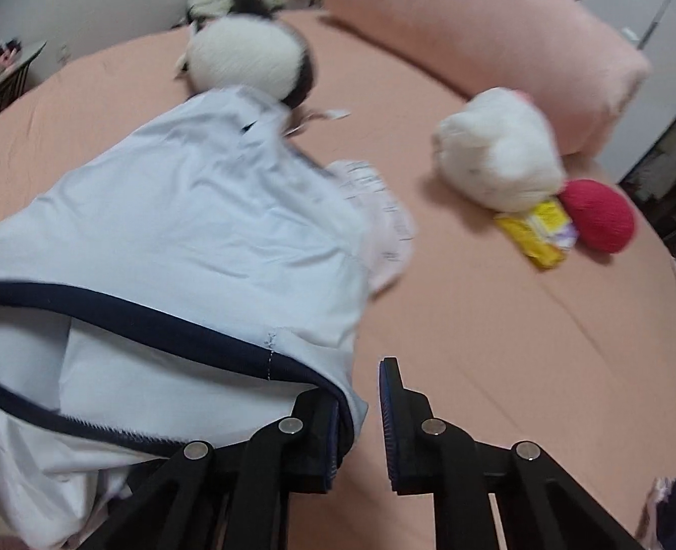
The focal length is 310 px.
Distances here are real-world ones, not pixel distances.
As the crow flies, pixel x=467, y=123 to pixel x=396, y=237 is 0.17 m.
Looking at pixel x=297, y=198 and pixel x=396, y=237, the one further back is pixel x=396, y=237.
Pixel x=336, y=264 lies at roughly 0.18 m from the camera.
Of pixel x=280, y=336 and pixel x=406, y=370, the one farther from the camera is pixel x=406, y=370.
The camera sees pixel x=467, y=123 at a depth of 0.29 m.
